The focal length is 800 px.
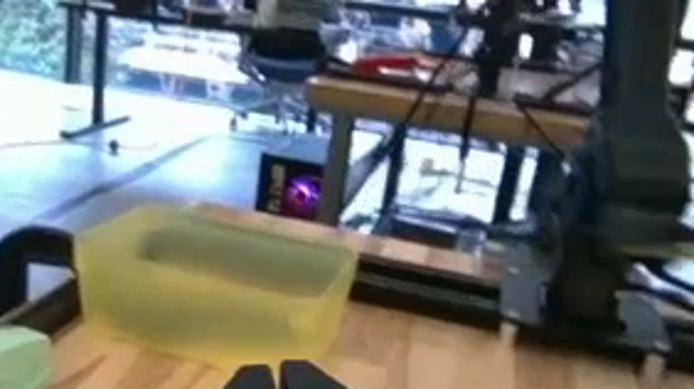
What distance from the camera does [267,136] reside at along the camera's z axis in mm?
4506

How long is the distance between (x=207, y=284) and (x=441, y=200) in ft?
9.41

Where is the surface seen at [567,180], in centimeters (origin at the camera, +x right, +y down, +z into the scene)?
(16.9, -0.9, 67.4)

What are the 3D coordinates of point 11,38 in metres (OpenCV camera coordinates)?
(-1.999, -0.944, 4.561)

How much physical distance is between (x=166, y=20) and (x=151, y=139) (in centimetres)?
66.8

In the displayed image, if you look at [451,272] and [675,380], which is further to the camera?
[451,272]

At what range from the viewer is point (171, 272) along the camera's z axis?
0.54 metres

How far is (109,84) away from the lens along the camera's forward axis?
4.56 m

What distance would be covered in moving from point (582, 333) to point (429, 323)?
0.378 feet

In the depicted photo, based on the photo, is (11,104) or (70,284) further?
(11,104)

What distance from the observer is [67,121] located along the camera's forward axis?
168.62 inches

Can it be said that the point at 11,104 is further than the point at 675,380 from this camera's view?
Yes

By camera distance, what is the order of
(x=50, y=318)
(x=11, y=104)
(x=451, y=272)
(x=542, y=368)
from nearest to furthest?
(x=50, y=318) < (x=542, y=368) < (x=451, y=272) < (x=11, y=104)

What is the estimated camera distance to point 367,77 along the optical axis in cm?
201.7

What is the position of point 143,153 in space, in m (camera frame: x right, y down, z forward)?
(-1.079, -0.218, 4.146)

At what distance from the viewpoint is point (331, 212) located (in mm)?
2117

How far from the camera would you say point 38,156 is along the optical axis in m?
3.88

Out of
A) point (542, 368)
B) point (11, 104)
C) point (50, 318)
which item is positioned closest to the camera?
point (50, 318)

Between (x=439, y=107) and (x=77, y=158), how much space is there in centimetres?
258.6

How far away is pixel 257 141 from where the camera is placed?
4.49m

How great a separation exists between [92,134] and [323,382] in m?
4.45

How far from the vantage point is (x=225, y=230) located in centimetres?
65.8

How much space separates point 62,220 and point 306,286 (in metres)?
2.68
